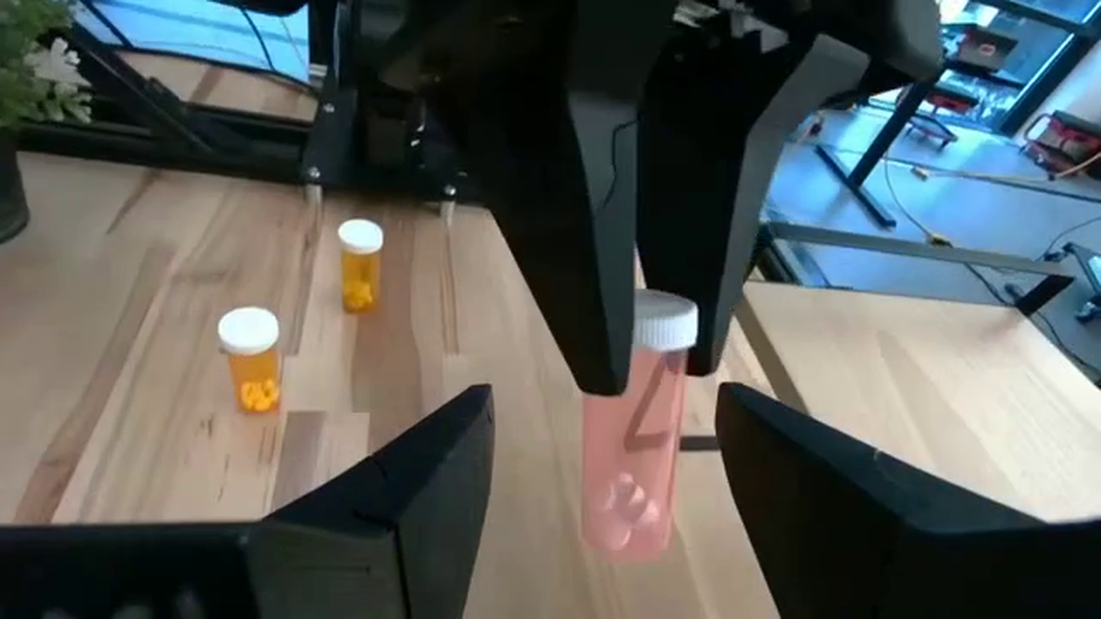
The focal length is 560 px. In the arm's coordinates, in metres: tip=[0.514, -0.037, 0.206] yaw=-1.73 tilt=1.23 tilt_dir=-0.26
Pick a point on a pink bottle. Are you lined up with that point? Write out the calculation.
Pink bottle: at (635, 451)
Going straight down, the gripper lands at: (615, 403)
Offset right in the picture ~ 0.011 m
Offset up in the picture ~ 0.003 m
Picture right, in the arm's axes = (cos(yaw), sin(yaw)) = (cos(-1.73), sin(-1.73)) = (-0.159, -0.987)
Picture up, in the arm's axes = (-sin(yaw), cos(yaw)) = (0.987, -0.159)
Move = offset right * picture right + offset up * picture up = 0.011 * (-0.159, -0.987) + 0.003 * (0.987, -0.159) = (0.001, -0.011) m
Target = tip + move = (0.514, -0.037) + (0.001, -0.011) = (0.515, -0.048) m
Distance to move = sqrt(0.001**2 + (-0.011)**2) = 0.011 m
Lined up (within 0.02 m)? 0.011 < 0.02, so yes
